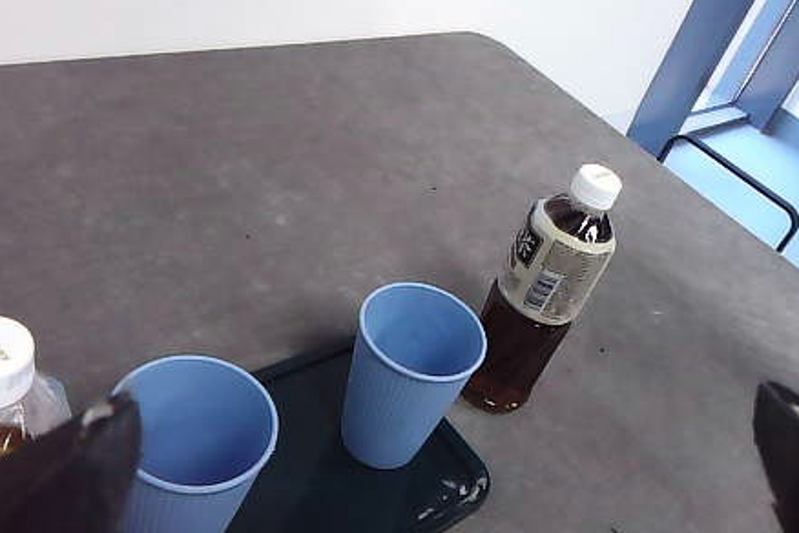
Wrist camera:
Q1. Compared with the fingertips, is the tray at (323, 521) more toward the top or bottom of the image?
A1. bottom

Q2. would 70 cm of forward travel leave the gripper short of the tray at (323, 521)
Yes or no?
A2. no

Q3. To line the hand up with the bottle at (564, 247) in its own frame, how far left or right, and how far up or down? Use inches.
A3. 3.0 to the right, 5.7 down

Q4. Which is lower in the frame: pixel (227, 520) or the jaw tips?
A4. pixel (227, 520)

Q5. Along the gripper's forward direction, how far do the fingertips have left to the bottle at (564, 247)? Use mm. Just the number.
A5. 405

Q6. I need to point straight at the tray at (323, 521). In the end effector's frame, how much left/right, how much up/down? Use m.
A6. 0.080 to the left, 0.292 down

